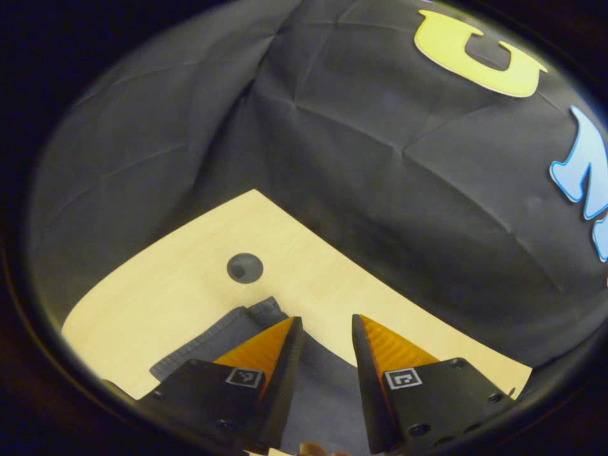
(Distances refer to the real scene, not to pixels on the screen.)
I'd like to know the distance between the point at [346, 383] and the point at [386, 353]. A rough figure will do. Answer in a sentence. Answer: The point at [346, 383] and the point at [386, 353] sit about 20 centimeters from each other.
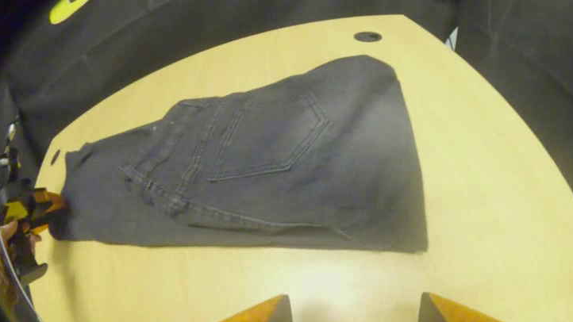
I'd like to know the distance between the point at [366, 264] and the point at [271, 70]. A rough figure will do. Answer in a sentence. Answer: The point at [366, 264] and the point at [271, 70] sit about 37 centimeters from each other.
